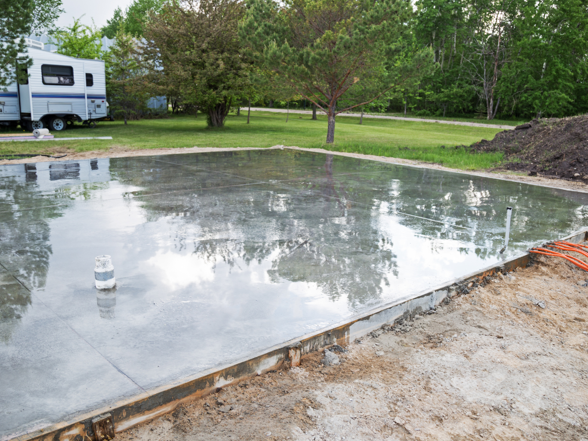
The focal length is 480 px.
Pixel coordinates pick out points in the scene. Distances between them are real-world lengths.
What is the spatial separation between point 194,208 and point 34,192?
291 cm

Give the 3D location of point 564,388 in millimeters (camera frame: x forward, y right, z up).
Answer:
(2847, 1617, -1002)

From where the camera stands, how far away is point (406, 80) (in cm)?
1548

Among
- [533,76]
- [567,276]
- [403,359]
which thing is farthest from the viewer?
[533,76]

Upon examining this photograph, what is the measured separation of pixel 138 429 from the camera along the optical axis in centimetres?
241

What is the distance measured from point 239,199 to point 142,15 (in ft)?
172

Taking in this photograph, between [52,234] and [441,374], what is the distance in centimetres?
440

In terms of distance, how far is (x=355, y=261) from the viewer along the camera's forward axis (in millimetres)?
4711

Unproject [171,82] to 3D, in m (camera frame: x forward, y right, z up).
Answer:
(19.87, -5.02, 5.67)

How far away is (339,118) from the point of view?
38.0 meters

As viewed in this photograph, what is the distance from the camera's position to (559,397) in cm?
275

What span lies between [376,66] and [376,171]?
5.72m

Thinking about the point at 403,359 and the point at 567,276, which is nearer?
the point at 403,359

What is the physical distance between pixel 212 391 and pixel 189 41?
64.3ft

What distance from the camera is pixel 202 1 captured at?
20180mm

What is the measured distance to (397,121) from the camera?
1419 inches

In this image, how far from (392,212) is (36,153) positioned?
987cm

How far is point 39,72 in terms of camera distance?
18494 millimetres

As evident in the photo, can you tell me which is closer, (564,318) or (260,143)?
(564,318)

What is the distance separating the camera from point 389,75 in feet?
51.3

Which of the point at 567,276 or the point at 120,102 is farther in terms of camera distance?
the point at 120,102

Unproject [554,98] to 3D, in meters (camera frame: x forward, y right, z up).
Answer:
(32.23, 17.57, 8.26)

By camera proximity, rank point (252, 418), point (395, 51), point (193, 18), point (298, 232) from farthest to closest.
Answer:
point (193, 18) → point (395, 51) → point (298, 232) → point (252, 418)
